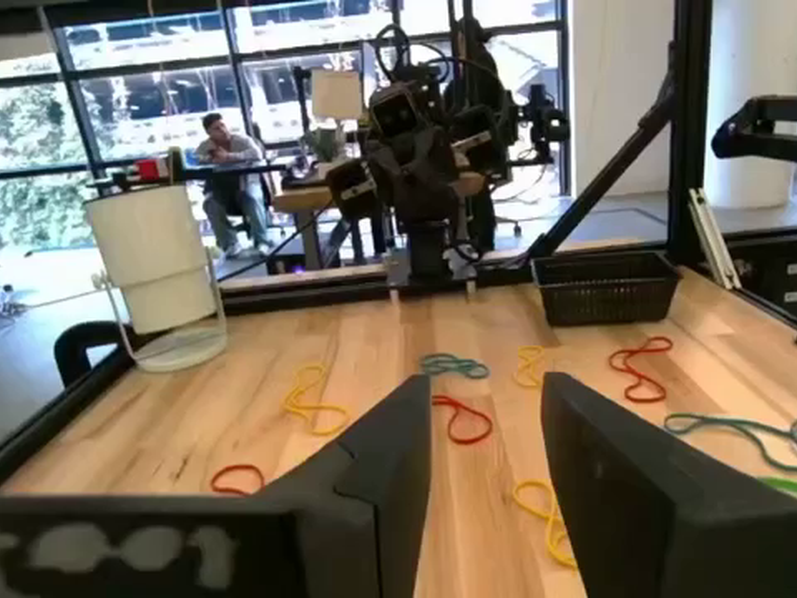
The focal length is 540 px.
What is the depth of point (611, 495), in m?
0.07
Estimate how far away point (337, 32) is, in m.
3.82
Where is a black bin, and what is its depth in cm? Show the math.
Location: (606, 288)
Endpoints: (541, 292), (676, 285)
Size in pixels = √((676 − 541)² + (292 − 285)²) = 135 px
Physical size ≈ 14.2 cm
Depth = focal length × physical size / size in pixels = 540 × 14.2 / 135 = 56.8 cm
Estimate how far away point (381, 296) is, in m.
0.77
